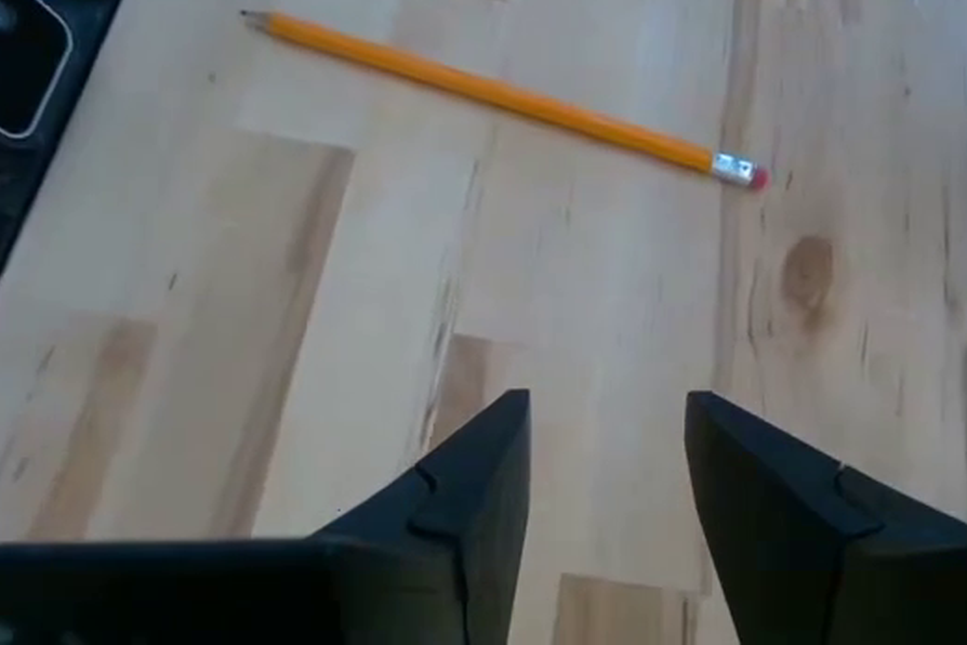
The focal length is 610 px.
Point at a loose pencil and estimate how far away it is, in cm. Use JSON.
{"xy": [503, 93], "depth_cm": 20.5}
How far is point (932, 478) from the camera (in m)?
0.18
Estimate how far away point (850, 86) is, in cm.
21.9
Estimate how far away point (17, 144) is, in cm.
18.3
